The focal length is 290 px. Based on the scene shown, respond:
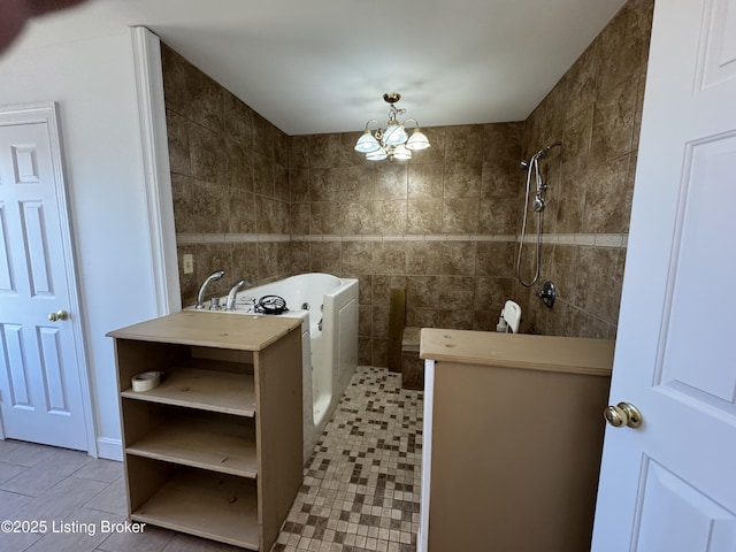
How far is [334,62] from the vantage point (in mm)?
1733

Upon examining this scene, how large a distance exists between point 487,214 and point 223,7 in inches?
92.5

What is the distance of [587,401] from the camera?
943 millimetres

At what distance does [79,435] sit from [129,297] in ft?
3.16

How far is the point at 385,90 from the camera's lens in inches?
81.0

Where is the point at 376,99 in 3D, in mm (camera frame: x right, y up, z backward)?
(65, 1326, -2199)

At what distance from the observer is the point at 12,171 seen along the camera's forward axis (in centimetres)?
165

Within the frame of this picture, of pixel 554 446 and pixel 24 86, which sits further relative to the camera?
pixel 24 86

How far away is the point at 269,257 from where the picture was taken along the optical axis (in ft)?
8.96

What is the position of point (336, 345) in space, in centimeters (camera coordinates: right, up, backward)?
(-25, -55, -230)

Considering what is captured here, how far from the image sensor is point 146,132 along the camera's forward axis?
4.90 feet

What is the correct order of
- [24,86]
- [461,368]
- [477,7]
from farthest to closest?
[24,86] > [477,7] > [461,368]

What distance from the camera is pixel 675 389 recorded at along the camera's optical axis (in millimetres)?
643

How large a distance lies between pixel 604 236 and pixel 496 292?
1.47 meters

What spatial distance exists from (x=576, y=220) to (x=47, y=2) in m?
2.73

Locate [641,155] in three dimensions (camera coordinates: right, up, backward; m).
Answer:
(0.68, 0.30, -0.72)

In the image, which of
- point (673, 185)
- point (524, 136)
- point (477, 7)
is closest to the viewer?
point (673, 185)

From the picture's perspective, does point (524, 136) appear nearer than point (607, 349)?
No

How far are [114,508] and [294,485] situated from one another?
871 millimetres

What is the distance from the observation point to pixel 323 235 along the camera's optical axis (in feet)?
10.1

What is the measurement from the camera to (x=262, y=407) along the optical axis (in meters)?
1.13

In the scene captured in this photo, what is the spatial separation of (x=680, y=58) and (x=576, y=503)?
129 cm
